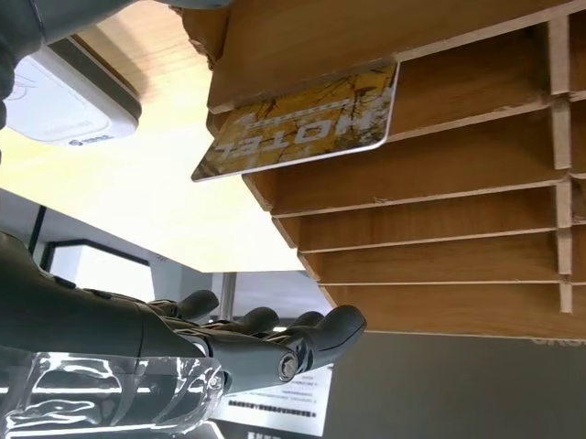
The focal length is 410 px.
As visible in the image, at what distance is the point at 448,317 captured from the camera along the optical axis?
7.11 inches

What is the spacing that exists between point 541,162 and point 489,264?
0.050 metres

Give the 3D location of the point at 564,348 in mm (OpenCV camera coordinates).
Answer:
(169, 81, 265)

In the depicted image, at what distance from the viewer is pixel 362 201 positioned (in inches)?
5.52

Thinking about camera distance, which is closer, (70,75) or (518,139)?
(518,139)

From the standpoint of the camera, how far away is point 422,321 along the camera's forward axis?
18.6 cm

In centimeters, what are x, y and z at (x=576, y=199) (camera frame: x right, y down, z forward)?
(8.2, -0.6, 12.4)

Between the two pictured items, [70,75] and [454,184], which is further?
[70,75]

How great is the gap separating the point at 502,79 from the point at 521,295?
0.320ft

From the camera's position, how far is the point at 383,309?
0.196 m

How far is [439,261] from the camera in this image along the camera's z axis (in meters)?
0.164

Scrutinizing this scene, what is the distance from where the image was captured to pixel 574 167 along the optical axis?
4.29 inches

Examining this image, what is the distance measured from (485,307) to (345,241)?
0.065m

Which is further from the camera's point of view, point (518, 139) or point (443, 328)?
point (443, 328)

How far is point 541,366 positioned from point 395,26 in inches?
9.94

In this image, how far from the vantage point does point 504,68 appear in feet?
0.351

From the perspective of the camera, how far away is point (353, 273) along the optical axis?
184 millimetres

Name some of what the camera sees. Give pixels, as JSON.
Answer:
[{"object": "room key", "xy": [303, 122]}]
